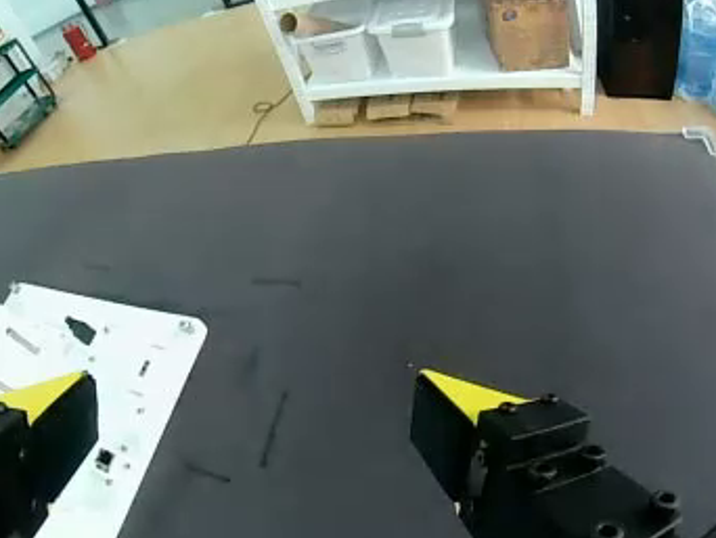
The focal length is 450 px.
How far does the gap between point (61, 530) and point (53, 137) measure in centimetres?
279.6

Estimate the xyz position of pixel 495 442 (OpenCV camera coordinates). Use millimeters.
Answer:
(29, 36, 84)

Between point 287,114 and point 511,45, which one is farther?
point 287,114

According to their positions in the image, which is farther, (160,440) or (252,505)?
(160,440)

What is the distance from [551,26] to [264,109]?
117.9 centimetres

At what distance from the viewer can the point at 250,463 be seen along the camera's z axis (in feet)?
0.90

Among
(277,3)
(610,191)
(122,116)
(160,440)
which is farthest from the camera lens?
(122,116)

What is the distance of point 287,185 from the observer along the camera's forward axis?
16.92 inches

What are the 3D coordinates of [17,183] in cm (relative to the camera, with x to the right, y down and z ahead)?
(-60.7, -14.6, 61.6)

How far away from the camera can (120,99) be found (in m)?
2.21

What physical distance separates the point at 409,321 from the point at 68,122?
113.07 inches

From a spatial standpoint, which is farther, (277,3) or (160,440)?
(277,3)

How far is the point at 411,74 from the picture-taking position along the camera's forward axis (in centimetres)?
140.1

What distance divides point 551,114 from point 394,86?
1.827ft

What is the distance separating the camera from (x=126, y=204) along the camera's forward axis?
0.48 metres

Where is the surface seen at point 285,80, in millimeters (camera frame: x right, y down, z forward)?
(-304, -840, 1835)

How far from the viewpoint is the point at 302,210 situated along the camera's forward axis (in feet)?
1.33

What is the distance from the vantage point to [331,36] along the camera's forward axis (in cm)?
132.6

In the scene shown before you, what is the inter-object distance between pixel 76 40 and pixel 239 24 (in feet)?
4.99

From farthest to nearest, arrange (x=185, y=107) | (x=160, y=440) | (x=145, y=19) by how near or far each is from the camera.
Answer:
(x=145, y=19)
(x=185, y=107)
(x=160, y=440)

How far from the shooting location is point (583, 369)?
261 mm

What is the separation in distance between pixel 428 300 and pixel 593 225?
15.1 cm

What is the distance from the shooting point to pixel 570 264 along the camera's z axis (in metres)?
0.31
